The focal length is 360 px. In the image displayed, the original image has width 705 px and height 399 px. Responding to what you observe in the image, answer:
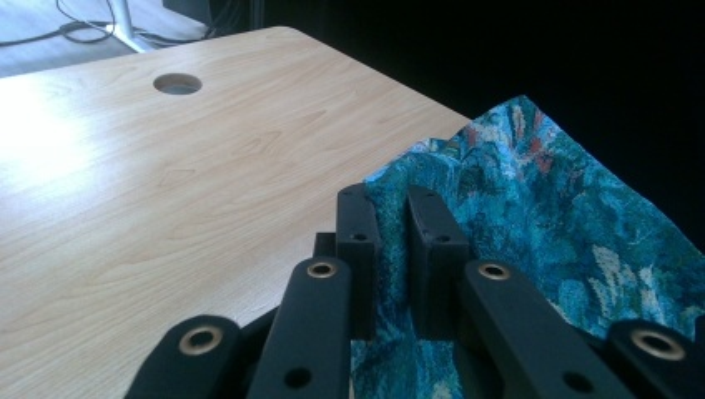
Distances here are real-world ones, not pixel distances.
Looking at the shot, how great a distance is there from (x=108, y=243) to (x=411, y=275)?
0.230 meters

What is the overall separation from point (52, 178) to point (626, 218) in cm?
35.3

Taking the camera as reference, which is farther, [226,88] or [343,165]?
[226,88]

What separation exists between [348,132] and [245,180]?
0.135m

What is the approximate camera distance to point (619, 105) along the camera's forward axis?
0.764m

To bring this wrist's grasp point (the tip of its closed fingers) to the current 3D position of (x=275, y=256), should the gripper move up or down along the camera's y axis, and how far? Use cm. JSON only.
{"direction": "down", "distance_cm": 3.4}

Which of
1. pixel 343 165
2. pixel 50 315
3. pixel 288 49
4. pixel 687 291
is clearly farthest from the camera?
pixel 288 49

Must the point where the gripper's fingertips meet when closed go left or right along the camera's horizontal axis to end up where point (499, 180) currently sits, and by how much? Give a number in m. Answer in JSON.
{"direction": "right", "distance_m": 0.047}

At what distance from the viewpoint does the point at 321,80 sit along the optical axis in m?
0.470

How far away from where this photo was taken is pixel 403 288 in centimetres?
9.3

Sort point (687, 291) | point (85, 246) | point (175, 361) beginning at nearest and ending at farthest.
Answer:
point (175, 361) < point (687, 291) < point (85, 246)

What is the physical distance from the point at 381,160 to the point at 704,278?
0.261 meters

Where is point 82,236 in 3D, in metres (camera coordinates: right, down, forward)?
(-0.180, 0.025, 0.239)

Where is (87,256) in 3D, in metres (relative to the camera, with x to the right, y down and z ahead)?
(-0.170, 0.037, 0.229)

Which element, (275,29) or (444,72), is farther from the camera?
(444,72)

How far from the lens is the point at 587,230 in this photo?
12.9 centimetres

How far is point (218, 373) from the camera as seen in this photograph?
51mm

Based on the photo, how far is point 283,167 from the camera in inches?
13.00

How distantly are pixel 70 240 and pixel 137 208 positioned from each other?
44 millimetres

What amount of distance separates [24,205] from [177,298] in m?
0.134

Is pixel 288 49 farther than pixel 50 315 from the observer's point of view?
Yes

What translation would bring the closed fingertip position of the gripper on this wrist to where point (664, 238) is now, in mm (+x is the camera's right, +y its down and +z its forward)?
(100, 6, 12)

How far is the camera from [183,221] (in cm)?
26.4

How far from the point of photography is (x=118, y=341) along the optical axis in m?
0.197

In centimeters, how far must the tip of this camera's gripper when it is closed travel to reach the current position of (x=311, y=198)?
20.0

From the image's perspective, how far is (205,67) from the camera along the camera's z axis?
0.438 meters

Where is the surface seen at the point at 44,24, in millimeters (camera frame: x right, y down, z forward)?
(-1447, -825, 1686)
